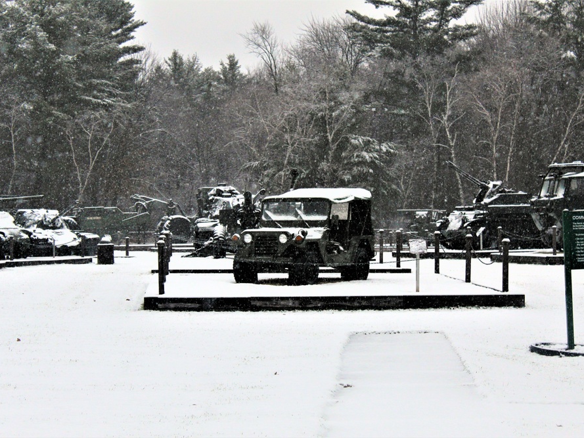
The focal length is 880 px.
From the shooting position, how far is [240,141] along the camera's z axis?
6094cm

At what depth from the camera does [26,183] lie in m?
53.2

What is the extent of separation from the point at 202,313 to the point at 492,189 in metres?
22.8

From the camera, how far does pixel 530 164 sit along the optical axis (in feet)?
166

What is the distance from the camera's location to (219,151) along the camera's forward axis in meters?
67.6

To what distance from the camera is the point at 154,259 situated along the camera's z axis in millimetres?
31611

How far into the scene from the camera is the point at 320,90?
50174 mm

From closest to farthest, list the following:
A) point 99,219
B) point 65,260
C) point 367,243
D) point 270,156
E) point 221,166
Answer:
point 367,243
point 65,260
point 99,219
point 270,156
point 221,166

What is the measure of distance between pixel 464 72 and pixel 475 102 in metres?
4.92

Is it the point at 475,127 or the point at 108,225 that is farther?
the point at 475,127

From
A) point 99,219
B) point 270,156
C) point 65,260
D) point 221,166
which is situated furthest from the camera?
point 221,166

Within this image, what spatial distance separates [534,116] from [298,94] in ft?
45.3

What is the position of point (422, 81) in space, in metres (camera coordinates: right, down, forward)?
(7.80, -8.19, 52.29)

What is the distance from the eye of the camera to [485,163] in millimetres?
53143

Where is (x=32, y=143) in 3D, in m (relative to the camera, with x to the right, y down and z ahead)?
(-15.67, -4.56, 52.73)

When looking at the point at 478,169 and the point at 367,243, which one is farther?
the point at 478,169

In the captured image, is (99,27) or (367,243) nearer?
(367,243)

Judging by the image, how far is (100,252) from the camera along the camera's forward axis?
28536mm

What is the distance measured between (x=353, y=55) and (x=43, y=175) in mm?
21914

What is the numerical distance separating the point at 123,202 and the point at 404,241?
27.9 metres

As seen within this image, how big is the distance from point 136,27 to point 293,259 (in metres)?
48.6

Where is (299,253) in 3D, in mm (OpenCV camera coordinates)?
(139, 668, 16799)

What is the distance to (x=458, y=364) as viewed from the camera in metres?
9.01
